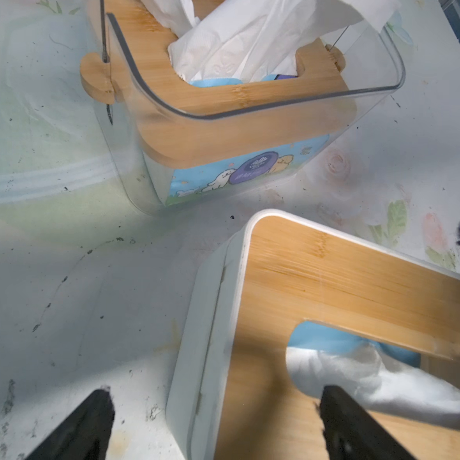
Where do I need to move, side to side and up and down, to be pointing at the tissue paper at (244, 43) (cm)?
1.5 cm right and 11.4 cm up
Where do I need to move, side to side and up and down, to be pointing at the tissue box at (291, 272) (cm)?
3.4 cm right and 2.3 cm up
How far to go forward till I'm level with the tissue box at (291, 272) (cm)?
3.8 cm
